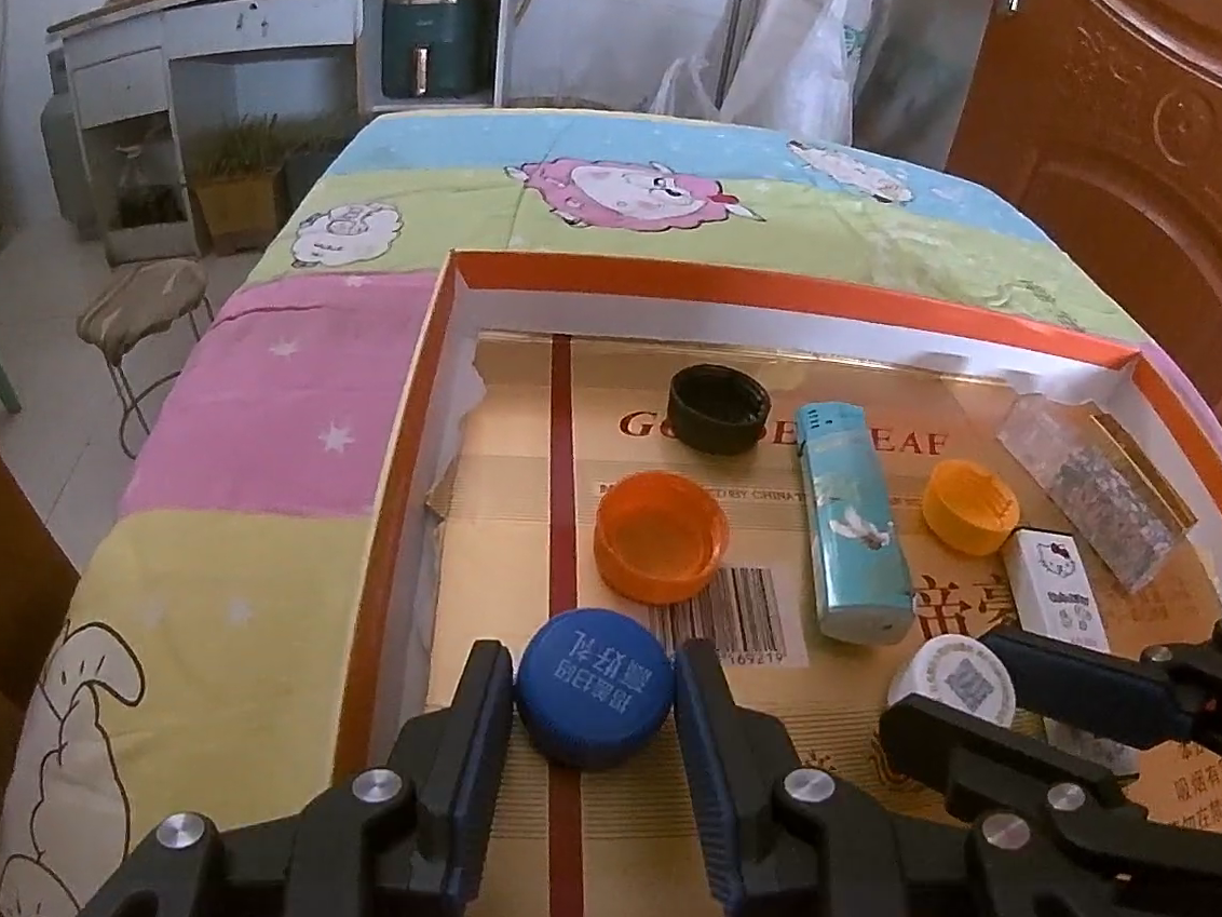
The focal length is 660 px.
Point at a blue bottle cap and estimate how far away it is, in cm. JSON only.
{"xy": [594, 687], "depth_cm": 11.4}
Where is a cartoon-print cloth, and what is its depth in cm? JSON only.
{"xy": [281, 426], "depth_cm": 18.2}
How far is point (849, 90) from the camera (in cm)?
108.7
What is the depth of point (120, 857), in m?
0.09
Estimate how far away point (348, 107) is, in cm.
146.0
